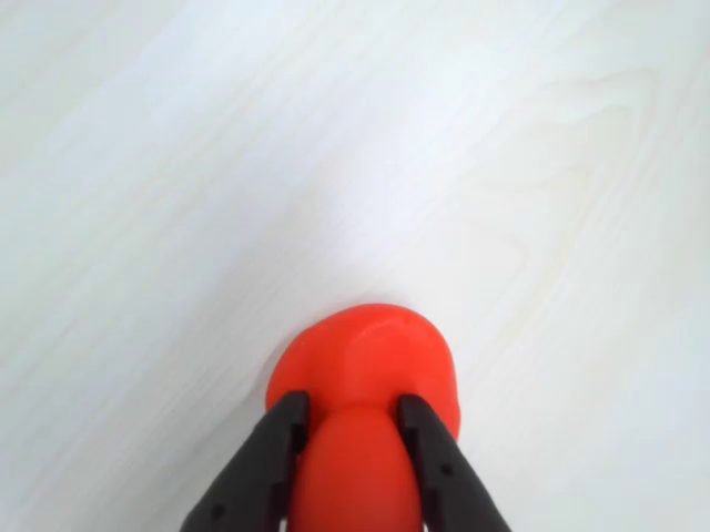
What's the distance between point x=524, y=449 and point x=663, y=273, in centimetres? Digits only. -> 10.0
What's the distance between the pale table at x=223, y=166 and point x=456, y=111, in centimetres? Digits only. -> 9.6
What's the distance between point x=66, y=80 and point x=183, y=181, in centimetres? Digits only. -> 5.2
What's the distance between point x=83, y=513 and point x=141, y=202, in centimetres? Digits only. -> 10.6
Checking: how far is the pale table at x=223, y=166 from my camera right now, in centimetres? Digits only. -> 14.1
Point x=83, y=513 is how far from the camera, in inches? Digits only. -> 4.9
